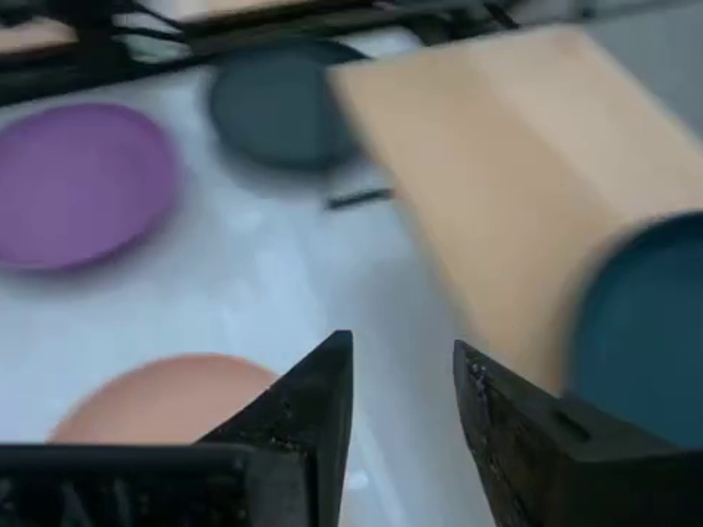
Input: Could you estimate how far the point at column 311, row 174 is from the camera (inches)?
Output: The camera is 17.9 inches from the point at column 311, row 174.
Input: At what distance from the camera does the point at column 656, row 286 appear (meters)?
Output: It's roughly 0.223 meters from the lens.
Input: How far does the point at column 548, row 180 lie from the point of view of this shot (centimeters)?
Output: About 26.2 centimeters.
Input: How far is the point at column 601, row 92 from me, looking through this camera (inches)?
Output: It's about 12.1 inches away.
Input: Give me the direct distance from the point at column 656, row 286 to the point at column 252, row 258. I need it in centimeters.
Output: Just about 29.0 centimeters.
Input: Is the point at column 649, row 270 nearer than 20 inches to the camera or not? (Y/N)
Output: Y
